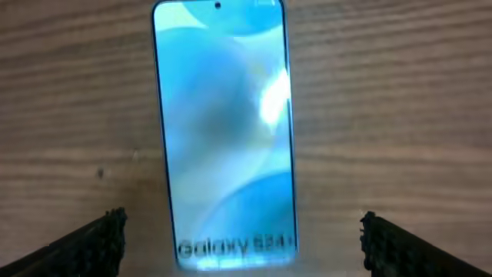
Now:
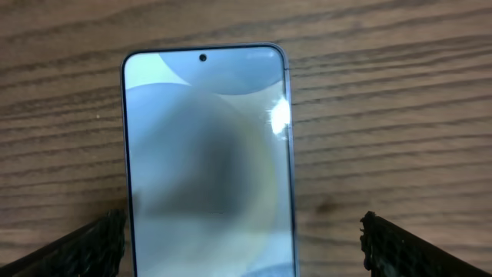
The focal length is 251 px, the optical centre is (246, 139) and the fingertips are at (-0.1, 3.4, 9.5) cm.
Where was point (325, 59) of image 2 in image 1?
[317, 8]
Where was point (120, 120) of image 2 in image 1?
[150, 60]
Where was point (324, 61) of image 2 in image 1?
[317, 9]
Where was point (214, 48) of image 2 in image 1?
out of view
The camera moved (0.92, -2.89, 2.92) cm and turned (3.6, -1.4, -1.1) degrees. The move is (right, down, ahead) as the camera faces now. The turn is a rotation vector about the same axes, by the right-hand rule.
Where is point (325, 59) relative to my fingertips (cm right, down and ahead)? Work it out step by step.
Same point in image 1: (317, 8)
Lens distortion: small
Without the rotation = (317, 8) rotated by (-3.6, 1.4, 1.1) degrees = (324, 28)
Parallax in y = 28 - 59 = -31 px
Pixels from centre = 28 - 139 = -111 px
Depth = (focal length * move down - pixels from centre * move ahead) / parallax = (251 * (-2.89) - (-111) * 2.92) / (-31) = (-725.39 - (-324.12)) / (-31) = -401.27 / (-31) = 12.9 cm
Right of the camera = (x - centre x) * depth / focal length = (325 - 246) * 12.9 / 251 = 4.1 cm
Down from the camera = (y - centre y) * depth / focal length = (59 - 139) * 12.9 / 251 = -4.1 cm
From the fingertips = (right, down, depth) - fingertips = (4.1, -4.1, 12.9) - (-0.1, 3.4, 9.5) = (4.2, -7.5, 3.4) cm
Between the fingers? no
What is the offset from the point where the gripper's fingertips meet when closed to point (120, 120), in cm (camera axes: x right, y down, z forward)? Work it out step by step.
Same point in image 1: (150, 60)
Lens distortion: small
Without the rotation = (150, 60) rotated by (-3.6, 1.4, 1.1) degrees = (160, 76)
Parallax in y = 76 - 120 = -44 px
Pixels from centre = 76 - 139 = -63 px
Depth = (focal length * move down - pixels from centre * move ahead) / parallax = (251 * (-2.89) - (-63) * 2.92) / (-44) = (-725.39 - (-183.96)) / (-44) = -541.43 / (-44) = 12.3 cm
Right of the camera = (x - centre x) * depth / focal length = (120 - 246) * 12.3 / 251 = -6.2 cm
Down from the camera = (y - centre y) * depth / focal length = (120 - 139) * 12.3 / 251 = -0.9 cm
From the fingertips = (right, down, depth) - fingertips = (-6.2, -0.9, 12.3) - (-0.1, 3.4, 9.5) = (-6.1, -4.3, 2.8) cm
Between the fingers? no
